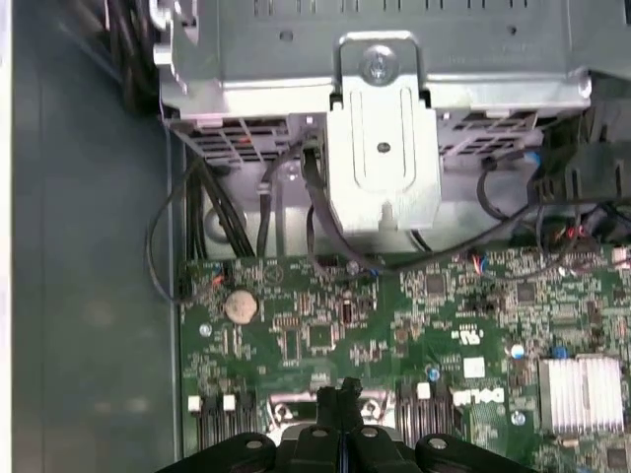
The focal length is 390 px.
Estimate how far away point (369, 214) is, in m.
0.170
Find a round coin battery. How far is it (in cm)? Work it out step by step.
Pixel: (241, 306)
Edge pixels: (228, 319), (254, 293)
Size in the image = sqrt((254 - 228)^2 + (319 - 293)^2) = 37 px
Actual size ≈ 2.3 cm
Distance from the camera = focal length * actual size / size in the image = 390 * 2.3 / 37 = 24.2 cm
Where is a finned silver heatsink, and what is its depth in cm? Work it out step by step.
Pixel: (582, 395)
Edge pixels: (579, 357), (582, 430)
Size in the image = sqrt((582 - 579)^2 + (430 - 357)^2) = 73 px
Actual size ≈ 4.6 cm
Distance from the camera = focal length * actual size / size in the image = 390 * 4.6 / 73 = 24.6 cm
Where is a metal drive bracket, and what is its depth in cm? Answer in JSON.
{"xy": [384, 147], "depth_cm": 17.1}
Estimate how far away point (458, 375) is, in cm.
24.9
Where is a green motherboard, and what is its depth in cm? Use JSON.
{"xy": [325, 335], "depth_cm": 24.9}
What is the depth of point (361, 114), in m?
0.172
